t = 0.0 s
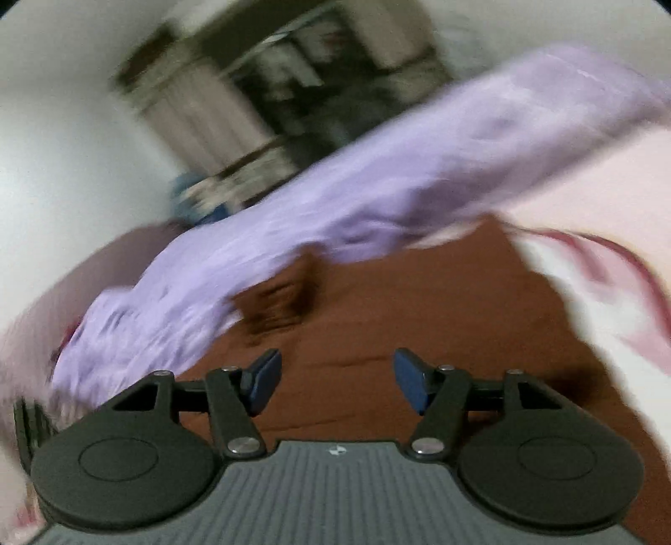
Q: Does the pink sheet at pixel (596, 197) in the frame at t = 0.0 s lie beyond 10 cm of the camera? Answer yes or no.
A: Yes
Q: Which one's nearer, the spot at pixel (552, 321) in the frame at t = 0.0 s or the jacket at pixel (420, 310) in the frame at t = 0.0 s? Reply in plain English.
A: Measured from the camera, the closer of the spot at pixel (552, 321) in the frame at t = 0.0 s and the jacket at pixel (420, 310) in the frame at t = 0.0 s is the spot at pixel (552, 321) in the frame at t = 0.0 s.
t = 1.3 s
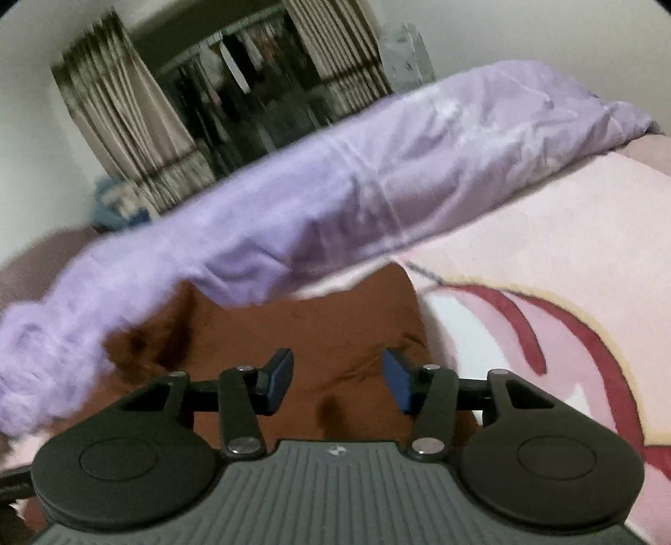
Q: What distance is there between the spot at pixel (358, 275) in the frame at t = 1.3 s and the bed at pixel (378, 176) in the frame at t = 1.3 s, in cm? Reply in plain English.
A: The estimated distance from the bed at pixel (378, 176) in the frame at t = 1.3 s to the spot at pixel (358, 275) in the frame at t = 1.3 s is 11.2 cm.
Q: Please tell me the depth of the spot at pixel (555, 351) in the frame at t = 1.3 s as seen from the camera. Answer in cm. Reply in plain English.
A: From where the picture was taken, the spot at pixel (555, 351) in the frame at t = 1.3 s is about 16.1 cm away.
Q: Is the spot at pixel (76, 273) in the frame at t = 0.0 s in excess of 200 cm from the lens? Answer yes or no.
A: No
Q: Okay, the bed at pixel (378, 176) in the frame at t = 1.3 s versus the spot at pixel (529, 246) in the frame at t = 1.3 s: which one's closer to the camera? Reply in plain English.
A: Between the bed at pixel (378, 176) in the frame at t = 1.3 s and the spot at pixel (529, 246) in the frame at t = 1.3 s, the lens is nearest to the spot at pixel (529, 246) in the frame at t = 1.3 s.
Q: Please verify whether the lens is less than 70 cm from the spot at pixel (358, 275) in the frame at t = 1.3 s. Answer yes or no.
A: Yes
